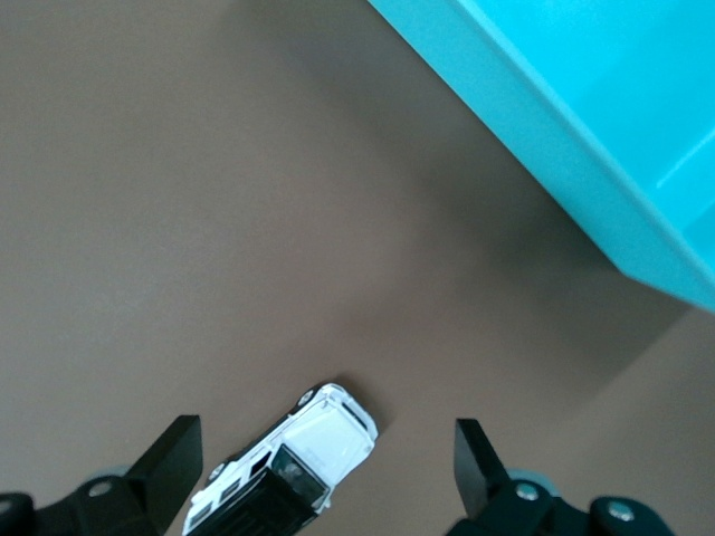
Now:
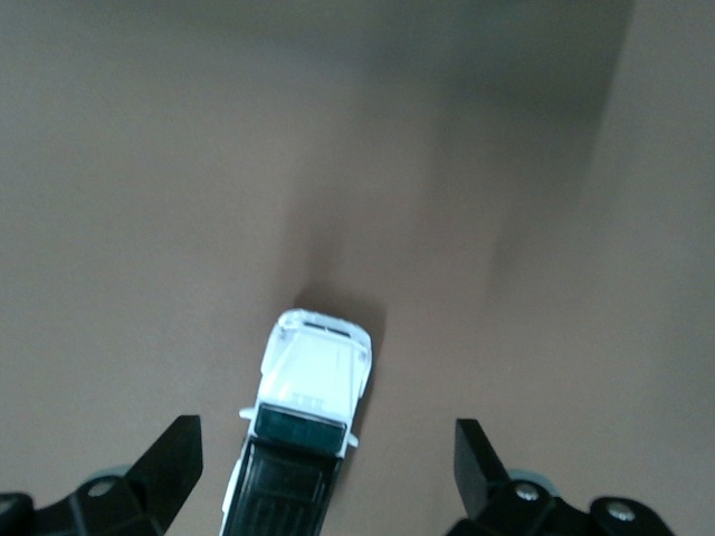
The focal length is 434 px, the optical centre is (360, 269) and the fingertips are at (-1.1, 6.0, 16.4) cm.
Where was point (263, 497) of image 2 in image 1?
[250, 511]
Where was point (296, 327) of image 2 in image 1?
[336, 405]
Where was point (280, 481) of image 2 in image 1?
[268, 508]
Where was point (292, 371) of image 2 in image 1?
[316, 432]
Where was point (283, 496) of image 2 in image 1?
[264, 519]
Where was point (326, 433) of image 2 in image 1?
[314, 489]
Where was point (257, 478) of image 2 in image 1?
[255, 497]
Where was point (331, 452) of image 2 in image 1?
[310, 506]
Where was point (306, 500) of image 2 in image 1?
[277, 530]
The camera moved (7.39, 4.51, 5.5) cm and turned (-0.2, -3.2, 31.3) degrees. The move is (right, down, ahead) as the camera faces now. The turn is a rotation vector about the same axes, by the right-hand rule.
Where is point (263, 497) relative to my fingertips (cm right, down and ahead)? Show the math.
In image 1: (250, 511)
Lens distortion: small
Corrected for the turn = (250, 511) rotated by (0.2, 3.2, -31.3) degrees = (414, 524)
Shift in x = 414 - 263 = 151 px
Pixels from centre = 414 - 360 = 54 px
Depth = (focal length * move right - pixels from centre * move ahead) / shift = (434 * 7.39 - 54 * 5.5) / 151 = (3207.26 - 297) / 151 = 2910.26 / 151 = 19.3 cm
Right of the camera = (x - centre x) * depth / focal length = (263 - 360) * 19.3 / 434 = -4.3 cm
Down from the camera = (y - centre y) * depth / focal length = (497 - 269) * 19.3 / 434 = 10.1 cm
Offset = (right, down, depth) - fingertips = (-4.3, 10.1, 19.3) - (-1.1, 6.0, 16.4) = (-3.2, 4.1, 2.9) cm
If I closed now, would that point be between the fingertips? no
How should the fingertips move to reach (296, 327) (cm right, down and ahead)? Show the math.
In image 1: (336, 405)
Lens distortion: small
Corrected for the turn = (336, 405) rotated by (0.2, 3.2, -31.3) degrees = (433, 390)
Shift in x = 433 - 296 = 137 px
Pixels from centre = 433 - 360 = 73 px
Depth = (focal length * move right - pixels from centre * move ahead) / shift = (434 * 7.39 - 73 * 5.5) / 137 = (3207.26 - 401.5) / 137 = 2805.76 / 137 = 20.5 cm
Right of the camera = (x - centre x) * depth / focal length = (296 - 360) * 20.5 / 434 = -3.0 cm
Down from the camera = (y - centre y) * depth / focal length = (327 - 269) * 20.5 / 434 = 2.7 cm
Offset = (right, down, depth) - fingertips = (-3.0, 2.7, 20.5) - (-1.1, 6.0, 16.4) = (-1.9, -3.3, 4.1) cm
If I closed now, would that point be between the fingertips? no
